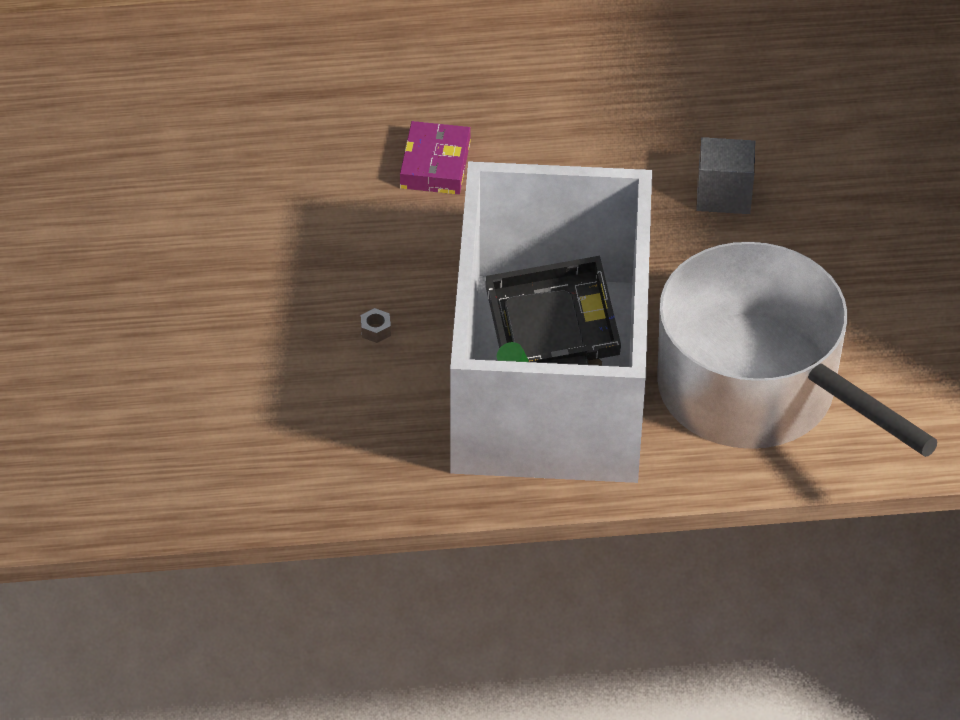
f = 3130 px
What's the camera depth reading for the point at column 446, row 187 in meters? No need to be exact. 3.6
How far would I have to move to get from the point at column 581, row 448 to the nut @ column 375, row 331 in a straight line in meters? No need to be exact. 0.3
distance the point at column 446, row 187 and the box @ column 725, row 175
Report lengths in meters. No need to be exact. 0.3
